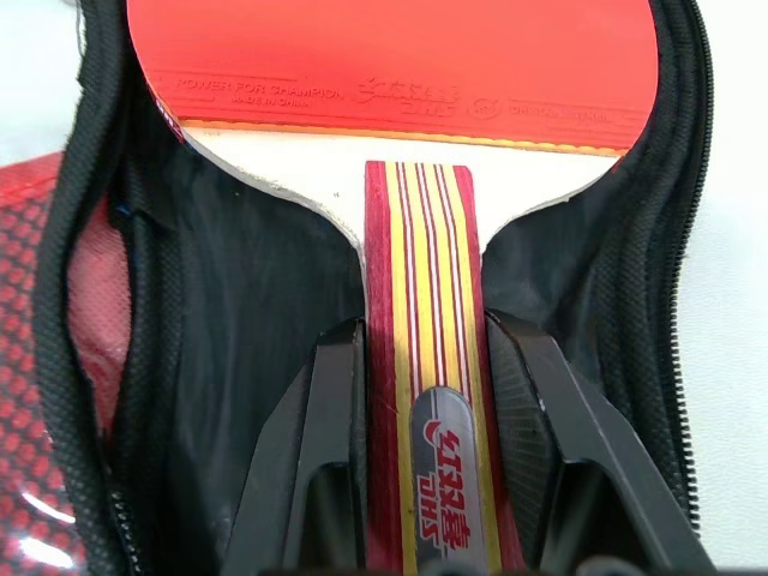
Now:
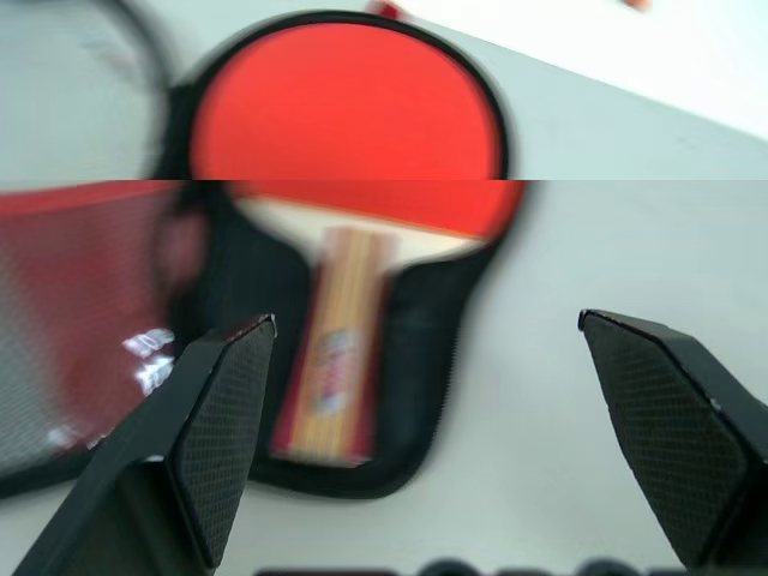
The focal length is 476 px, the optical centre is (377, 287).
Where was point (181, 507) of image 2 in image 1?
on the gripper
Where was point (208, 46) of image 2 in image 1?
out of view
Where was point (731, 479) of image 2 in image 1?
on the gripper
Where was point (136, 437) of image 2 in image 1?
on the gripper
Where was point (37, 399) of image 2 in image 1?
out of view
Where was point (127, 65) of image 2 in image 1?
out of view
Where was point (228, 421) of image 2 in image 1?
on the gripper
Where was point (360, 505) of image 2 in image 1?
out of view
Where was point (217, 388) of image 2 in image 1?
on the gripper
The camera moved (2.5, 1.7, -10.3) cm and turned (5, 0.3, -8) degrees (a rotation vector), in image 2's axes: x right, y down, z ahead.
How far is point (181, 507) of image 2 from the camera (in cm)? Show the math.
Same point in image 1: it moves with the camera, so can't triangulate
Estimated depth ≈ 6.2 cm
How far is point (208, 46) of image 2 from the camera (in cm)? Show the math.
Same point in image 1: out of view, so can't triangulate
Estimated depth ≈ 26.8 cm
